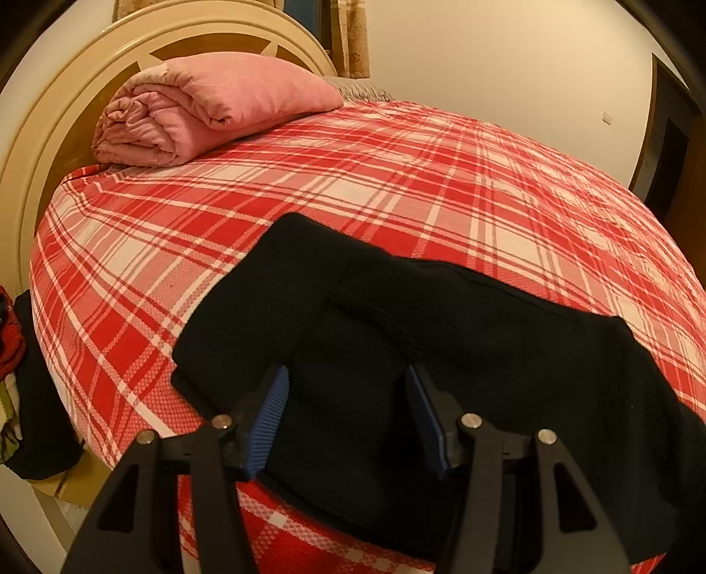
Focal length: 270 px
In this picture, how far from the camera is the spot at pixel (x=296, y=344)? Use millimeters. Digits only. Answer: 115
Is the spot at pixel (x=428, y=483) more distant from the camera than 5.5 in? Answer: No.
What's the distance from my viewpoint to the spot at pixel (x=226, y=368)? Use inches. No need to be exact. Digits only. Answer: 4
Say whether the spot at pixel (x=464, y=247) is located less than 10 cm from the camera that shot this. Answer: No.
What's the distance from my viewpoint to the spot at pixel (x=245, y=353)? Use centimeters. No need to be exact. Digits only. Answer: 11
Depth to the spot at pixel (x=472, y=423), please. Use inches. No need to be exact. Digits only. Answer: 3
